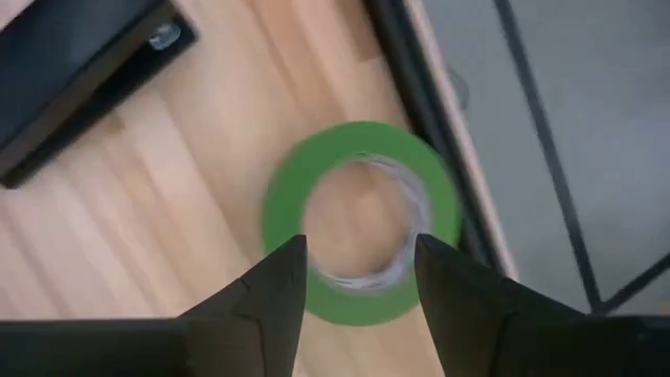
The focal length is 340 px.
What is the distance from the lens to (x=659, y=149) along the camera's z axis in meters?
1.44

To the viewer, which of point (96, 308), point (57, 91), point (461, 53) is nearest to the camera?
point (57, 91)

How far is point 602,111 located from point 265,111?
5.259 feet

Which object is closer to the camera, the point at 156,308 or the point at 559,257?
the point at 156,308

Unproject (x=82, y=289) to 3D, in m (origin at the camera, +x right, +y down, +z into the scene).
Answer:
(-0.128, 0.051, 0.173)

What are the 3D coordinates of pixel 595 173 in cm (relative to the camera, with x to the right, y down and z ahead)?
(104.3, -6.8, 133.1)

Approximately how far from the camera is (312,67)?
0.667 feet

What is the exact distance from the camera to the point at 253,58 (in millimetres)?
192

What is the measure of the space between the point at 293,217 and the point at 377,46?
121 millimetres

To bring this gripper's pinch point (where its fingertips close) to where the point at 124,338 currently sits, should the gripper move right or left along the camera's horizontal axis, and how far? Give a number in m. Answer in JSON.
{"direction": "left", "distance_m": 0.032}

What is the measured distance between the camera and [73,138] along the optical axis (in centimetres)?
16.5

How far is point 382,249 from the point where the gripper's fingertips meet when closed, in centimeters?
12.0

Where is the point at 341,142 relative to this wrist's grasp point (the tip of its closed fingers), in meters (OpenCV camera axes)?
(-0.005, -0.045, 0.078)

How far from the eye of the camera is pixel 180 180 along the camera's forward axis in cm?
18.4

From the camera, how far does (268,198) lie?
0.18 meters

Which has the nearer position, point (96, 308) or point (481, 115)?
point (96, 308)

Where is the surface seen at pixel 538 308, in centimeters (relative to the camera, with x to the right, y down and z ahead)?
(3.7, 2.1, 6.1)

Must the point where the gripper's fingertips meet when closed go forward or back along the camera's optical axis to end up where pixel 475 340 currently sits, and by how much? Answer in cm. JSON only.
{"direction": "back", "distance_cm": 3.9}

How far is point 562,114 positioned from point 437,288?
146.8 cm

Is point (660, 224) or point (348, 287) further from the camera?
point (660, 224)

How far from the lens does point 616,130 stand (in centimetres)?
135.5

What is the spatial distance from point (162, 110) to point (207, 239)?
7.3 cm

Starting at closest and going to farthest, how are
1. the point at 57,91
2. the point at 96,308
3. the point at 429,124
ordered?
the point at 57,91
the point at 96,308
the point at 429,124

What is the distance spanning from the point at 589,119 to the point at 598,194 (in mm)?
298

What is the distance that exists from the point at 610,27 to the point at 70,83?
1.77 meters

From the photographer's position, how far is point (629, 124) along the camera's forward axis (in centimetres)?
137.9

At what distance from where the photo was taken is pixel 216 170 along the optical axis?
0.19 m
